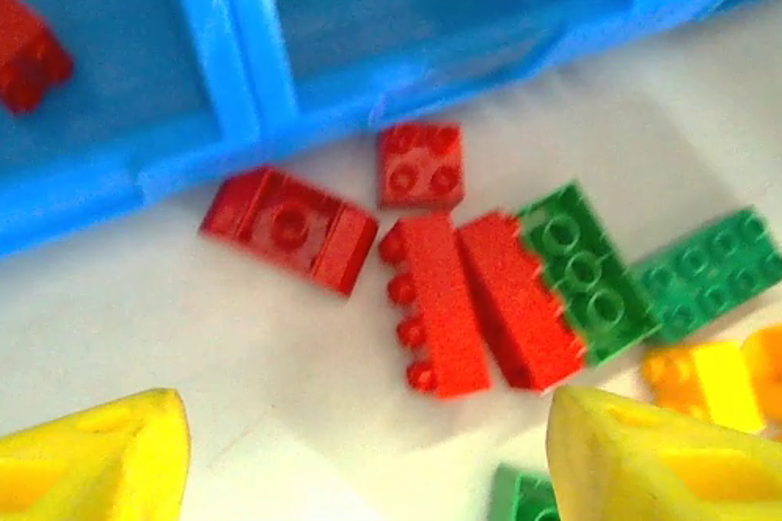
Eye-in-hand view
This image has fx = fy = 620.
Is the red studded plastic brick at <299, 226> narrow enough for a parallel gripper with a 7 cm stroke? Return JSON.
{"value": true}
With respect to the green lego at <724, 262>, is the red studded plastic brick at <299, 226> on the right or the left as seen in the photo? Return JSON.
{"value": "left"}
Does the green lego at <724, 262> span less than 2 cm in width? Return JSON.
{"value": false}
